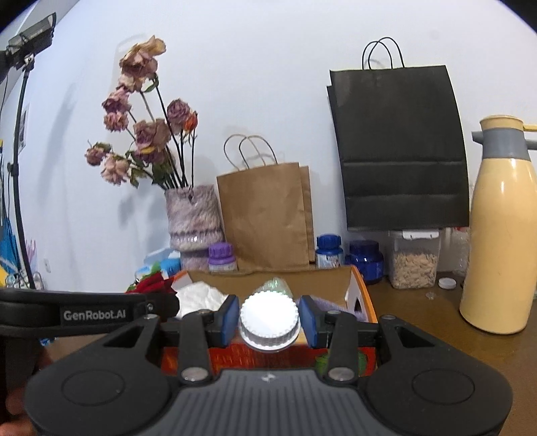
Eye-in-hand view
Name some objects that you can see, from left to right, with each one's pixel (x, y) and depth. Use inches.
dried pink flower: [94, 155]; 20.5 in
dried pink flower: [115, 170]; 18.2 in
dried pink flower: [117, 121]; 18.9 in
dried pink flower: [117, 101]; 15.0 in
dried pink flower: [131, 84]; 16.3 in
dried pink flower: [139, 62]; 11.6 in
dried pink flower: [156, 134]; 16.9 in
dried pink flower: [178, 111]; 16.3 in
flower vase: [195, 223]; 21.2 in
purple lidded bottle: [222, 258]; 20.9 in
brown paper bag: [262, 207]; 20.8 in
brown paper bag: [304, 170]; 20.9 in
blue lidded bottle: [329, 254]; 20.4 in
cardboard box: [344, 286]; 16.8 in
dark blue jar: [366, 255]; 19.4 in
black paper bag: [399, 138]; 15.1 in
clear plastic food container: [413, 255]; 16.8 in

